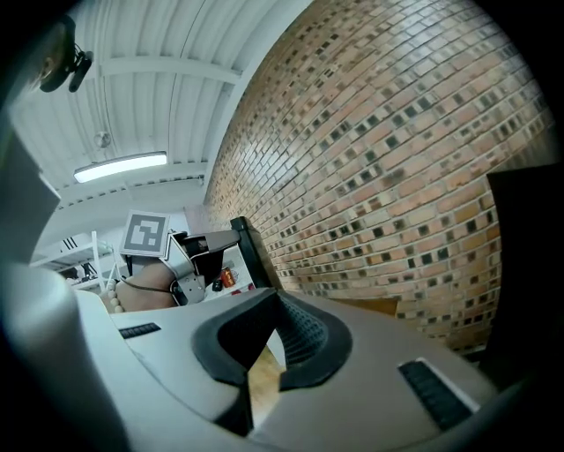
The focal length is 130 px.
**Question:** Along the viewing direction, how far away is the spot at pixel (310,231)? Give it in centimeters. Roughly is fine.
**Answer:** 80 cm.

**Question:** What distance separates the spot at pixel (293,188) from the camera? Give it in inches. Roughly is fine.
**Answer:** 32 in.

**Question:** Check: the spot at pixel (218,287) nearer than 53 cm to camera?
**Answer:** No.

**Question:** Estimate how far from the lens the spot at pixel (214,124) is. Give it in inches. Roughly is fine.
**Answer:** 61 in.

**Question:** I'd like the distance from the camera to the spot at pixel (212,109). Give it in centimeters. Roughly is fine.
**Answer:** 132 cm.

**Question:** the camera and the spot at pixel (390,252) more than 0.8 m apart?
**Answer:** No.

